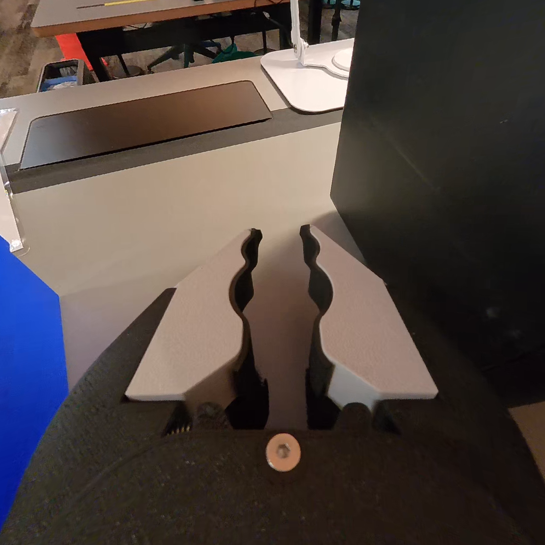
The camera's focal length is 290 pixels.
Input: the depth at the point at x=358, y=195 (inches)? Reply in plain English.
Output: Along the camera's viewing axis, the point at x=358, y=195 is 6.9 in out.
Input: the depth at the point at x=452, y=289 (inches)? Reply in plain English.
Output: Along the camera's viewing axis, the point at x=452, y=289 is 4.6 in out.
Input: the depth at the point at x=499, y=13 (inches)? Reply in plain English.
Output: Along the camera's viewing axis, the point at x=499, y=13 is 2.8 in out.
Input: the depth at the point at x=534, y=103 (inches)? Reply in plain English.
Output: Along the camera's viewing axis, the point at x=534, y=103 is 2.7 in out.
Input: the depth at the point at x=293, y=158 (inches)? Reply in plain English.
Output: Along the camera's viewing axis, the point at x=293, y=158 is 10.5 in out.
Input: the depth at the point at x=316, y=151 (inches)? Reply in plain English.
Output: Along the camera's viewing axis, the point at x=316, y=151 is 10.7 in out.
